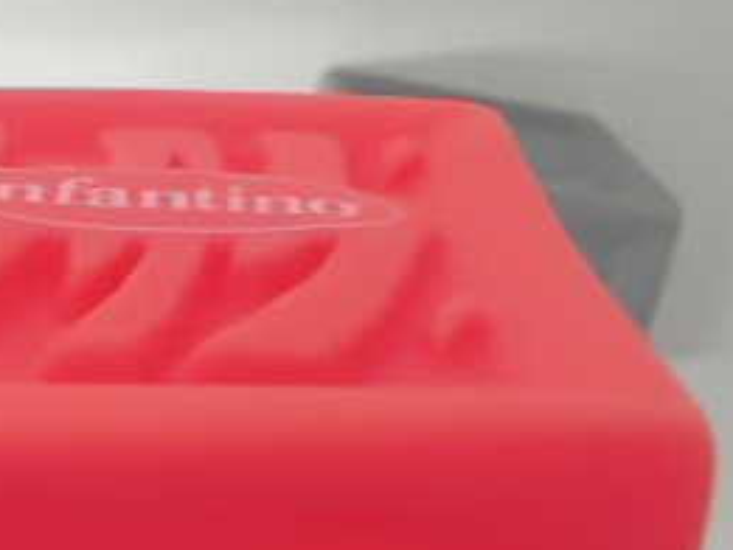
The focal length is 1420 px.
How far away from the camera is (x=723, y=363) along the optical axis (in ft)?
1.016

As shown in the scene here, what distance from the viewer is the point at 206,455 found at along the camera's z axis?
0.231 feet

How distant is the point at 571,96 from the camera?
0.929 ft

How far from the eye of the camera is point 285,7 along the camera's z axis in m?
0.269

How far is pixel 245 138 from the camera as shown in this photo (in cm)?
10.3

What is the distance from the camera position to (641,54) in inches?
11.09

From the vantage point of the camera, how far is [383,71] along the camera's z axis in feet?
0.907

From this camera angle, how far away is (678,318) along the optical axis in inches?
11.99

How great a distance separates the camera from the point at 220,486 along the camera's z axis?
0.071 m

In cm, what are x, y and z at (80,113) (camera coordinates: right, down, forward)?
(-2.1, -1.2, 10.3)
